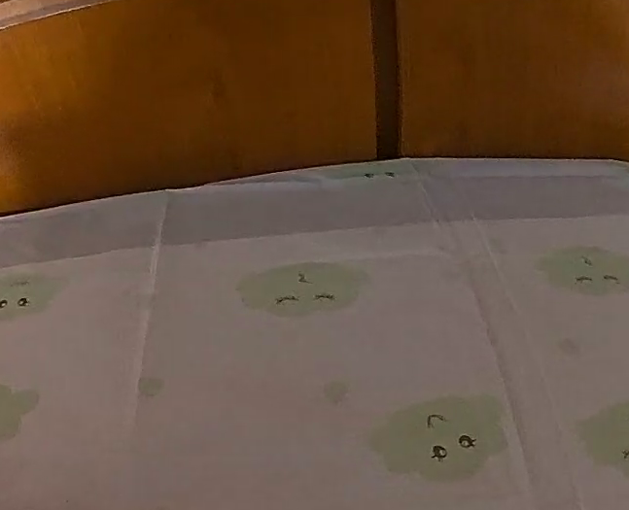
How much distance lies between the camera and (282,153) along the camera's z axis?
0.444m

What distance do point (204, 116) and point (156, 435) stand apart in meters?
0.241

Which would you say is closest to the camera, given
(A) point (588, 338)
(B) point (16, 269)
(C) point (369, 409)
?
(C) point (369, 409)

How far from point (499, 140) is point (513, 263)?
13.4cm

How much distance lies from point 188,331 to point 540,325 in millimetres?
197

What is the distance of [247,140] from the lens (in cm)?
43.4

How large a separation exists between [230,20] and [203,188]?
122mm

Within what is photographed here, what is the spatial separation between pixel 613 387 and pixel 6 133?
1.418ft

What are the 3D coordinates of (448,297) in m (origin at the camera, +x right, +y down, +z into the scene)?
(0.077, 0.022, 0.336)

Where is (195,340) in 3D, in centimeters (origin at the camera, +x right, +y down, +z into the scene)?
(-6.3, 4.6, 31.2)

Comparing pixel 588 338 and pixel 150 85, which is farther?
pixel 150 85

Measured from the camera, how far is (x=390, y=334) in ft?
1.032

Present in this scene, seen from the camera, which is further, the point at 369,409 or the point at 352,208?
the point at 352,208

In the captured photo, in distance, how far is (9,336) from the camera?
31.6 cm

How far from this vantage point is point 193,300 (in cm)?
33.5

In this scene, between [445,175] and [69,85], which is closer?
[69,85]

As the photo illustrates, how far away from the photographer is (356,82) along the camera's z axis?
0.416 meters

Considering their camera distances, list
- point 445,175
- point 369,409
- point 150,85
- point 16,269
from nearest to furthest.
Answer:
point 369,409 < point 16,269 < point 150,85 < point 445,175

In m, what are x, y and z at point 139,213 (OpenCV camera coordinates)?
(-0.120, -0.031, 0.404)

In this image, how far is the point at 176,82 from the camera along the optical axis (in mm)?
399

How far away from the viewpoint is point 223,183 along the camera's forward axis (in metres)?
0.428

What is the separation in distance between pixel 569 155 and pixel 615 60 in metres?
0.091

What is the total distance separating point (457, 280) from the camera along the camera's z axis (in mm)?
347
